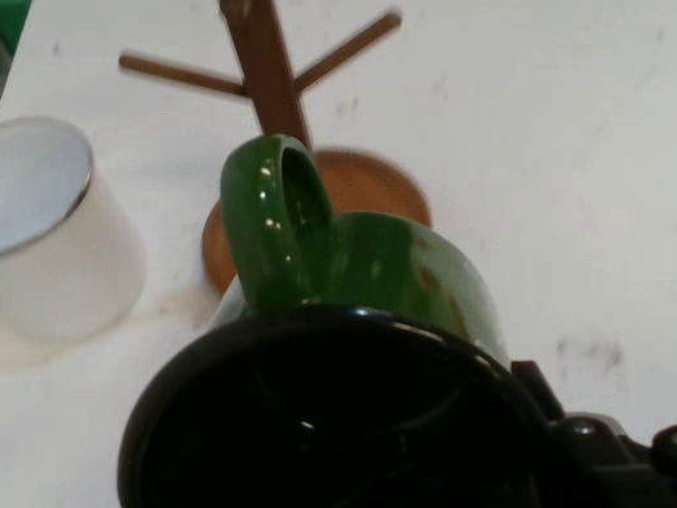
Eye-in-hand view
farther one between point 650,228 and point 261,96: point 650,228
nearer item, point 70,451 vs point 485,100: point 70,451
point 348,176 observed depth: 53.4 cm
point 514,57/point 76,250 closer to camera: point 76,250
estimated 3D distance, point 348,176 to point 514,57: 17.1 cm
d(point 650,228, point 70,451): 36.7 cm
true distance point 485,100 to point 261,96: 23.4 cm
